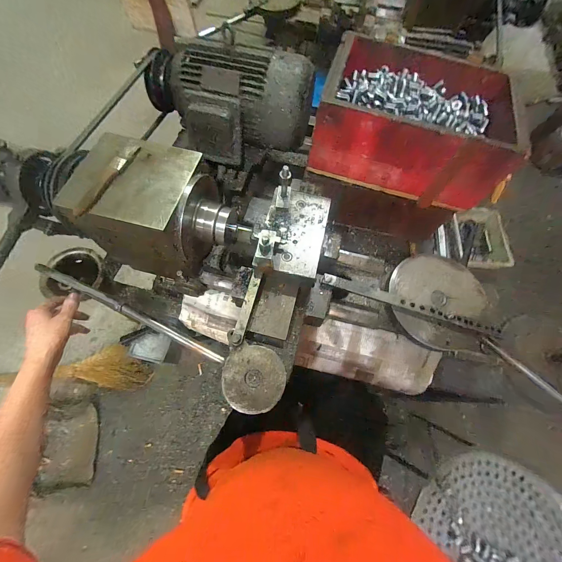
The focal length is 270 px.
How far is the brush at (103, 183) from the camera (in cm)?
40.2
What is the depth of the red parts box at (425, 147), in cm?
55.6
